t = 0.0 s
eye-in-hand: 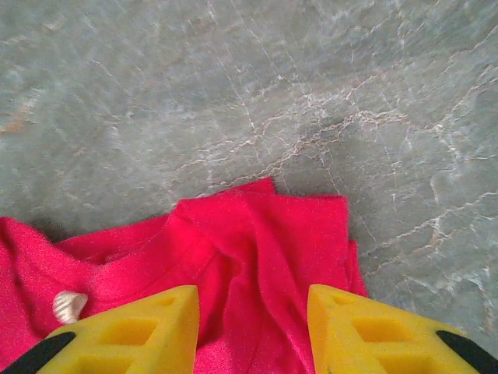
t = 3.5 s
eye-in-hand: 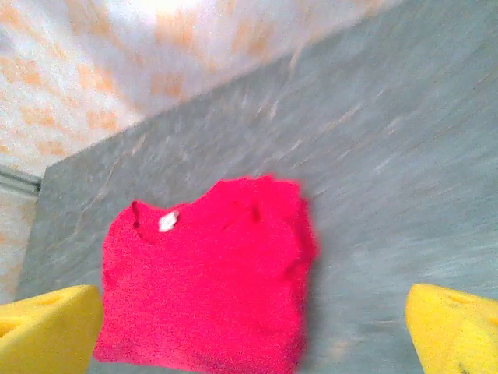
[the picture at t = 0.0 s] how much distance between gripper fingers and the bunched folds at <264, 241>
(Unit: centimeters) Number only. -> 4
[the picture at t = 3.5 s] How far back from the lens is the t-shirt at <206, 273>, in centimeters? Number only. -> 29
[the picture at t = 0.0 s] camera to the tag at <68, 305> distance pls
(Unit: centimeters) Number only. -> 15
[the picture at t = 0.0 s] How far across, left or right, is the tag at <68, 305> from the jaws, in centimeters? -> 9 to the left
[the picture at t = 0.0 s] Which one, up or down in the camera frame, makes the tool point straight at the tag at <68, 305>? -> down
